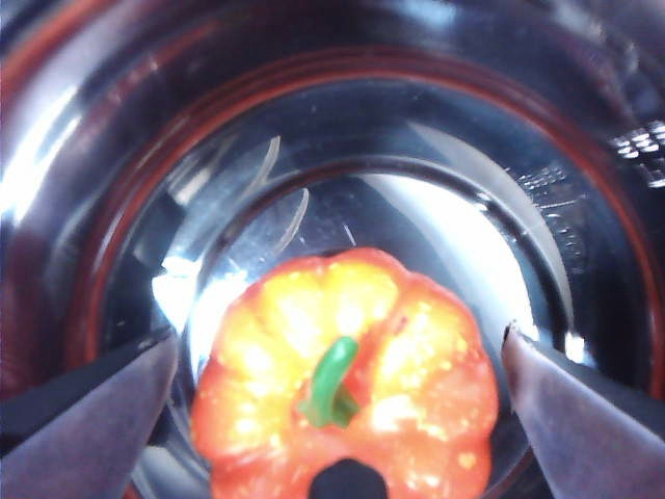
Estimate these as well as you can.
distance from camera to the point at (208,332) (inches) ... 7
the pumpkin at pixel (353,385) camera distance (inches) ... 4
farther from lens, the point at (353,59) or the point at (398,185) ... point at (398,185)
